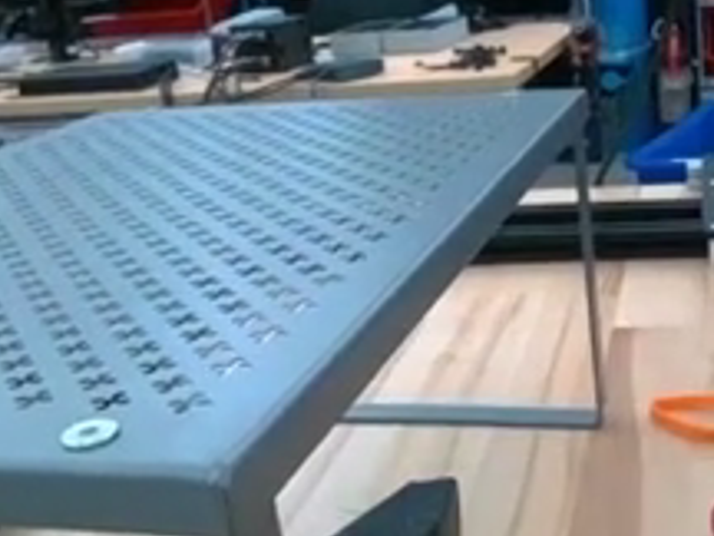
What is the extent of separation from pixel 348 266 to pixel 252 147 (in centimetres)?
16.0

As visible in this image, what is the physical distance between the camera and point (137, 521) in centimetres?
17.9

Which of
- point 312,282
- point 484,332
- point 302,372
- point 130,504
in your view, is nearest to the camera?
point 130,504

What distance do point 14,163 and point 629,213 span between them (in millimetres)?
442

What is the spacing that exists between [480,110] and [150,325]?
21.5 cm

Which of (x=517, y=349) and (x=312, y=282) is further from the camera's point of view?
(x=517, y=349)

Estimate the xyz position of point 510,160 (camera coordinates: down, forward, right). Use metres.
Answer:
(-0.034, 0.340, 0.049)

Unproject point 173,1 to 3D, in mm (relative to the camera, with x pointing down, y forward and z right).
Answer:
(-937, 4061, -624)

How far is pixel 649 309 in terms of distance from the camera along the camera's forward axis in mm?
613

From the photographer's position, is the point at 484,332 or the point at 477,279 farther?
the point at 477,279

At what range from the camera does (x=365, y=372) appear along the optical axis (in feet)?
0.726

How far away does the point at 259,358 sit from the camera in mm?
214

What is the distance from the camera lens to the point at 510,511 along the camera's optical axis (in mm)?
434

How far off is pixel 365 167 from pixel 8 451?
188 millimetres

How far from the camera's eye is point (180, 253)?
0.957 feet

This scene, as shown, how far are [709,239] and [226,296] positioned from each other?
1.623 feet

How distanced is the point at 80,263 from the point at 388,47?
199.1cm

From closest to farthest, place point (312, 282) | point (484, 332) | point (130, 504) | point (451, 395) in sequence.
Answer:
point (130, 504) < point (312, 282) < point (451, 395) < point (484, 332)

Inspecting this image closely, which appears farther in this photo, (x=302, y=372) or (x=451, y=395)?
(x=451, y=395)

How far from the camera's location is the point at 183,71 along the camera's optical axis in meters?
2.203

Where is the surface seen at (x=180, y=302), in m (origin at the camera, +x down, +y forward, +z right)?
(0.008, 0.253, -0.038)

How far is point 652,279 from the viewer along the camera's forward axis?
0.660 m

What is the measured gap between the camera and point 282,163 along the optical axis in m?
0.377
